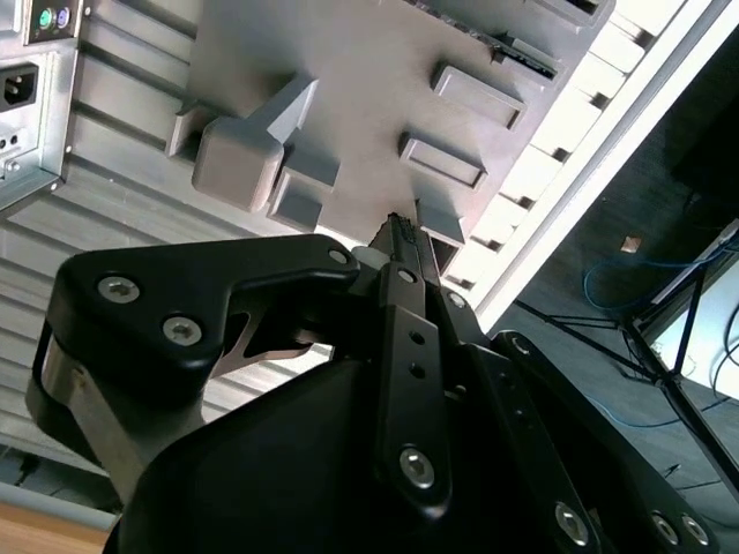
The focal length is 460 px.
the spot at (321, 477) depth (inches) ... 2.5
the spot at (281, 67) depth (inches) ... 11.1
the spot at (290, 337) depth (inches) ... 4.4
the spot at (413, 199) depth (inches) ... 12.8
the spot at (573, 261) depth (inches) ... 50.6
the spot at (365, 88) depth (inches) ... 11.3
